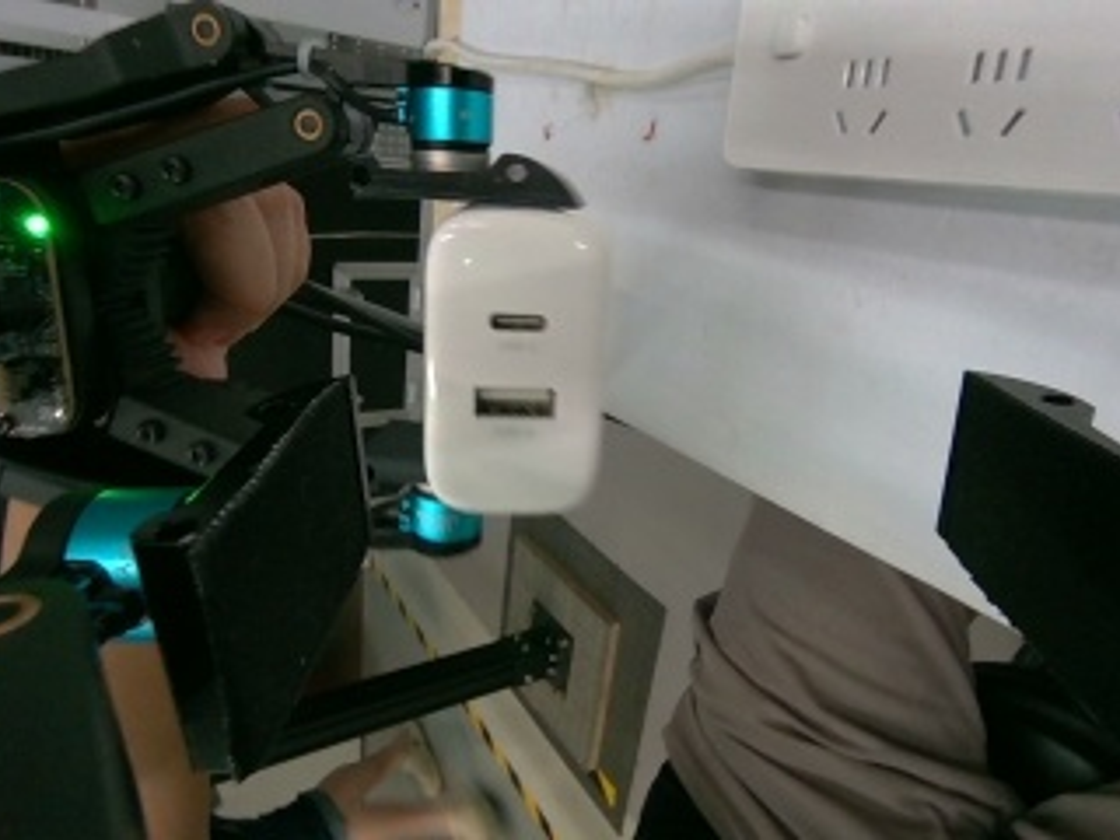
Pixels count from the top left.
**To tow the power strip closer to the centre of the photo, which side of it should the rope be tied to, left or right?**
left

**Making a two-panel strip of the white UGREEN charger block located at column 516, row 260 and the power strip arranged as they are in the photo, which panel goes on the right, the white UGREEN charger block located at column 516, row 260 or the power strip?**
the power strip

